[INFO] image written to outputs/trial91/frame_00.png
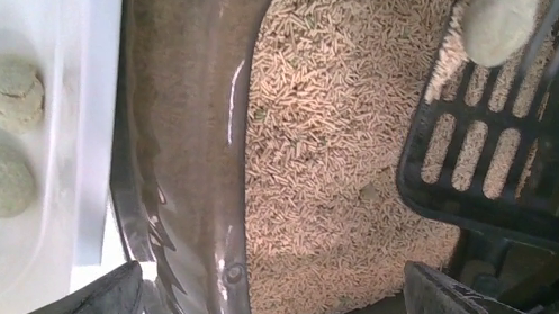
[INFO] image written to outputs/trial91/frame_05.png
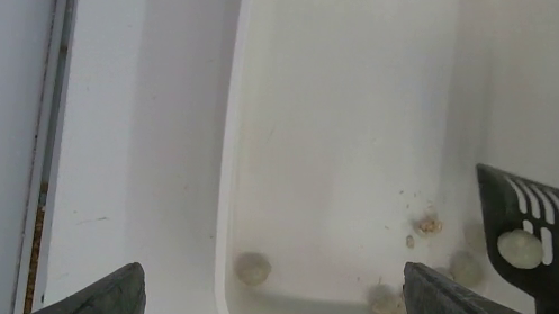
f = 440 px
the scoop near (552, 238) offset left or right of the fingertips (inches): 7.5 to the right
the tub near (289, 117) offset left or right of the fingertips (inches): 0.6 to the right
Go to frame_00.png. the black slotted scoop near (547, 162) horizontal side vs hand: right
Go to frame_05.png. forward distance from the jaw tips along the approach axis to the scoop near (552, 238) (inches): 3.8
